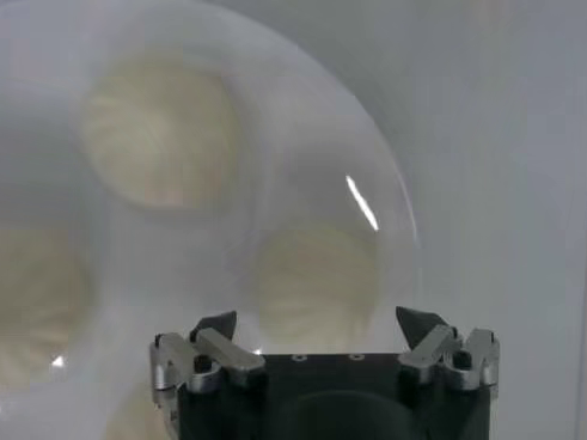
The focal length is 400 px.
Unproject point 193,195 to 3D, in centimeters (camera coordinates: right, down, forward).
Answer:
(-5.8, -1.4, 23.0)

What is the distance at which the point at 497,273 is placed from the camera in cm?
31.8

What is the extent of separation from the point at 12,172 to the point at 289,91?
153 millimetres

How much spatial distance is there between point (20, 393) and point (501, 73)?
0.390 m

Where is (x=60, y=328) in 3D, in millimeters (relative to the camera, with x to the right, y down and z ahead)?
(-123, 57, 208)

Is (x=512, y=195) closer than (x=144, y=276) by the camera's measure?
No

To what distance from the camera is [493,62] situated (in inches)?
12.32

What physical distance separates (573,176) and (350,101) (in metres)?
0.241

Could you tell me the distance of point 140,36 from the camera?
210mm

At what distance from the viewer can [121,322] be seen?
0.218m

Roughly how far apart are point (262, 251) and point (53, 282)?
114 mm

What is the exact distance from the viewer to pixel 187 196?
22.9 centimetres

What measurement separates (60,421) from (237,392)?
0.130m

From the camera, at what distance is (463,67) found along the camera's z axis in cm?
30.3

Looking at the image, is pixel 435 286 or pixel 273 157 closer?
pixel 273 157

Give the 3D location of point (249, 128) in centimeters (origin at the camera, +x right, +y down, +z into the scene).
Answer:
(-2.6, -5.5, 23.7)

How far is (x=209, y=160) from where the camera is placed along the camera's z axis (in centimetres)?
23.2

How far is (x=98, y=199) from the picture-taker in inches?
8.42

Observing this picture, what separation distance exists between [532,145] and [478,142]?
5.9 centimetres

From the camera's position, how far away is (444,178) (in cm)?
29.8

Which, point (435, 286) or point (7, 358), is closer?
point (7, 358)
